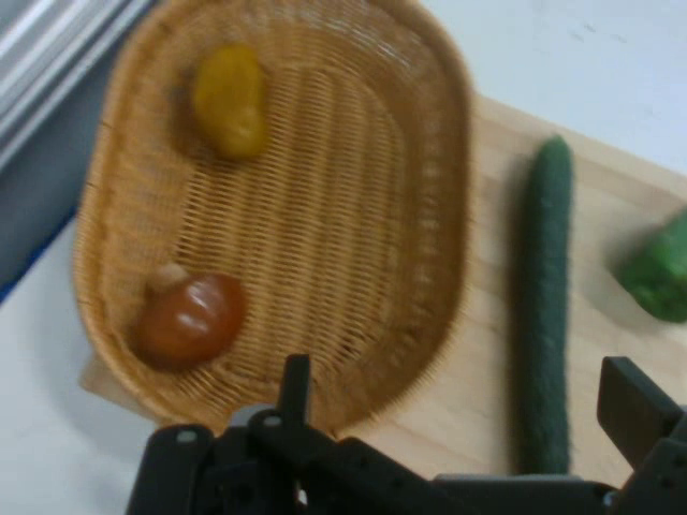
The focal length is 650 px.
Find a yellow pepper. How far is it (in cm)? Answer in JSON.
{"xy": [228, 96], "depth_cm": 48.7}
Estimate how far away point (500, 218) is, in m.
0.530
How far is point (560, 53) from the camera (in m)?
0.591
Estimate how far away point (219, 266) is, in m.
0.494
